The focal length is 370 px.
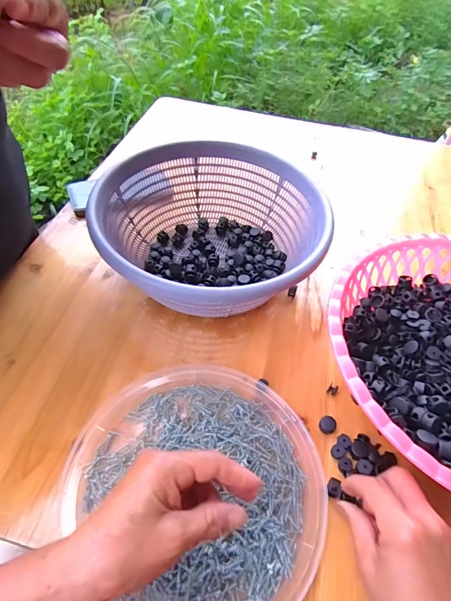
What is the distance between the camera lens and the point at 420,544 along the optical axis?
244 millimetres

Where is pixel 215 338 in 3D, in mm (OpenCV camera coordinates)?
(-13, 48, 460)

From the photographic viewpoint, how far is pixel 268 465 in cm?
35.5

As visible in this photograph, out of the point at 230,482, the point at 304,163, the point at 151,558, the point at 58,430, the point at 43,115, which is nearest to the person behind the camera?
the point at 151,558

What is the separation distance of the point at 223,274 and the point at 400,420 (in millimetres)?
282

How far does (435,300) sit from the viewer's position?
0.44 metres

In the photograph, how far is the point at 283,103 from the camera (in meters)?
2.28

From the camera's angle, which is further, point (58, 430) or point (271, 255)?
point (271, 255)

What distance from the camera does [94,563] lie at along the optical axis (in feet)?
0.67

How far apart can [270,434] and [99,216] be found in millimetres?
312

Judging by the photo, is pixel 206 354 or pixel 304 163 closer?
pixel 206 354

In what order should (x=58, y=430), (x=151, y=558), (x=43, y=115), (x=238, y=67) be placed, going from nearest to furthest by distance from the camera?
(x=151, y=558) < (x=58, y=430) < (x=43, y=115) < (x=238, y=67)

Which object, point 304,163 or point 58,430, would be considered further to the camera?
point 304,163

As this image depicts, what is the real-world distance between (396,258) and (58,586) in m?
0.44

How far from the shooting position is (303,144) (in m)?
0.75

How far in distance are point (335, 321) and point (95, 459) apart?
26.6 cm

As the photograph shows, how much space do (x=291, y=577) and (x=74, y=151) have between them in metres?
2.06

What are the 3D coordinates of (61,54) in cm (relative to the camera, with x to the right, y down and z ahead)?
(-11.2, -16.9, 25.1)

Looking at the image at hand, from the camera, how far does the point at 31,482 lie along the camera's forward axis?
34.8 cm

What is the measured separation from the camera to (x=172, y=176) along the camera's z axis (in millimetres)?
537

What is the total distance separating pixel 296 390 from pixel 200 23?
2.59 meters

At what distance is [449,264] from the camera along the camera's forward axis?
0.45 metres

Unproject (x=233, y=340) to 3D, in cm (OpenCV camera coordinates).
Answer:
(1.1, 5.0, 46.1)
